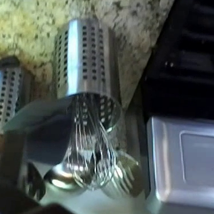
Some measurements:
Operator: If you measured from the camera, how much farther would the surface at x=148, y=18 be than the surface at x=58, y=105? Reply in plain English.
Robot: Relative to the camera, the surface at x=148, y=18 is deeper than the surface at x=58, y=105 by 16 cm.
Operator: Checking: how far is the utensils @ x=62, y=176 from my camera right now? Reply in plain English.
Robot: The camera sees the utensils @ x=62, y=176 at a depth of 71 cm.
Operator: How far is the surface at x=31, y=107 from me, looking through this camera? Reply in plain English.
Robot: Seen from the camera, the surface at x=31, y=107 lies at a depth of 59 cm.
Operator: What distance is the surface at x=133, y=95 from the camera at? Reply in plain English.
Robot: The range from the camera to the surface at x=133, y=95 is 94 cm.
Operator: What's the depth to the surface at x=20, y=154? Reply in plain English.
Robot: The surface at x=20, y=154 has a depth from the camera of 13 cm.
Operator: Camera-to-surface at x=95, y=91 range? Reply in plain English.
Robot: Along the camera's viewing axis, the surface at x=95, y=91 is 68 cm out.
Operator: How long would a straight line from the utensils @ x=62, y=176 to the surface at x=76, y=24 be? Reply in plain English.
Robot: Taking depth into account, the utensils @ x=62, y=176 and the surface at x=76, y=24 are 28 cm apart.
